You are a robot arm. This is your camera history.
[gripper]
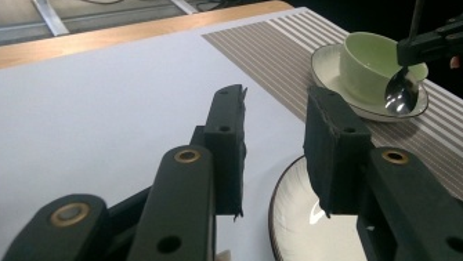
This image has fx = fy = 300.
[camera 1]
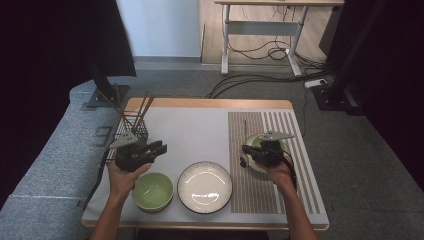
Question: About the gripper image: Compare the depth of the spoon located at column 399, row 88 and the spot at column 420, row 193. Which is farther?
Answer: the spoon located at column 399, row 88

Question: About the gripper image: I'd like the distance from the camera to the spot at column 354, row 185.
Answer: about 3.2 inches

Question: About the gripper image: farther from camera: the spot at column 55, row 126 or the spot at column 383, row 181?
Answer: the spot at column 55, row 126

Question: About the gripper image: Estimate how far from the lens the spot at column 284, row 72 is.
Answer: about 18.0 inches

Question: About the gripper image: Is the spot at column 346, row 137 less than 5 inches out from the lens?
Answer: yes

